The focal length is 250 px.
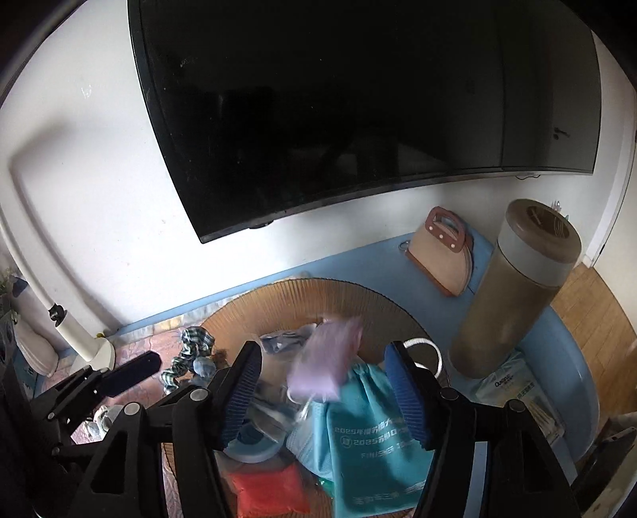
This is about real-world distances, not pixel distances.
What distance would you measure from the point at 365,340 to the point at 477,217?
444 millimetres

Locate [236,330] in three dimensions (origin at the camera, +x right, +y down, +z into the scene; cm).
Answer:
(-10.0, 5.8, 27.7)

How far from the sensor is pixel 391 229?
17.09 inches

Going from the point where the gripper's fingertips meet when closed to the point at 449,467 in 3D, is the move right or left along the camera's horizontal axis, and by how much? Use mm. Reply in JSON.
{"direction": "right", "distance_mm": 30}

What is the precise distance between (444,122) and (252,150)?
207 mm

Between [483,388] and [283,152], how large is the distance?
33.6 cm

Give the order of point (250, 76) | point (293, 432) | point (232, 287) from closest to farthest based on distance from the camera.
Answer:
point (250, 76) < point (293, 432) < point (232, 287)

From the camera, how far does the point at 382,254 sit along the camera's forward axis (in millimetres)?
423

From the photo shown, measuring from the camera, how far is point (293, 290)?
278 mm

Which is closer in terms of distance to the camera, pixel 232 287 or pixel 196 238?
pixel 196 238

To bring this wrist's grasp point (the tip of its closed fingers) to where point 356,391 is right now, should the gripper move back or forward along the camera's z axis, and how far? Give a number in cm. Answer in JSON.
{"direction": "forward", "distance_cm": 4.7}

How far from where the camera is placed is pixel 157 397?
0.863ft

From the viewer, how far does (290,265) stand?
0.42m

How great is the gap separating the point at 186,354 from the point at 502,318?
0.978 ft

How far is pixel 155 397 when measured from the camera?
0.860 feet

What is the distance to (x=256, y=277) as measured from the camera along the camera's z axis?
0.41 m

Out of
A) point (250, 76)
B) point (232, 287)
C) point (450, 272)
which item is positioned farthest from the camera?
point (232, 287)

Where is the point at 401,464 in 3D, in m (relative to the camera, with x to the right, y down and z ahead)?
(0.056, 0.127, 0.129)

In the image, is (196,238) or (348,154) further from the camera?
(196,238)

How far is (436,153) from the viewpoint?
0.751 feet

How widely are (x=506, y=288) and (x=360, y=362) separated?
0.13 meters

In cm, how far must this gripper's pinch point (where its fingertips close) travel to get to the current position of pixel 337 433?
8.3

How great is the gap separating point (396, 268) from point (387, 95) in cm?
27.5

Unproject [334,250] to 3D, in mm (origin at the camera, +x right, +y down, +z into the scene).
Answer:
(24, -54, 430)

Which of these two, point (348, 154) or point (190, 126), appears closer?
point (190, 126)

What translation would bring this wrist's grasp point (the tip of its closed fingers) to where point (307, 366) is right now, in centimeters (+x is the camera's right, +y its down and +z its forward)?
(-1.3, 3.5, 7.0)

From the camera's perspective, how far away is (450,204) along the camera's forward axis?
43.0cm
